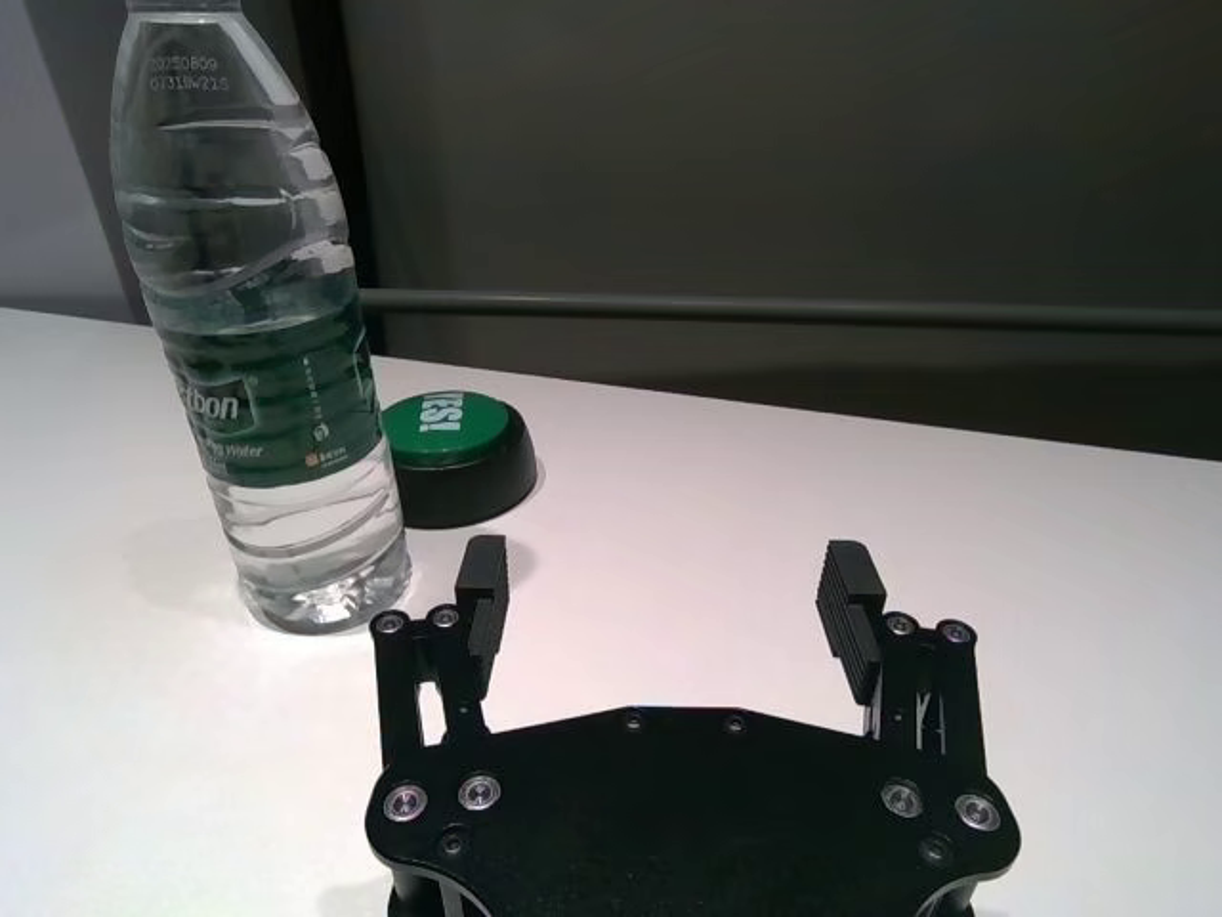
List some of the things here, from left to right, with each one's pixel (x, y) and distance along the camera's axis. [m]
clear plastic water bottle: [228, 195]; 0.195 m
green push button: [434, 428]; 0.331 m

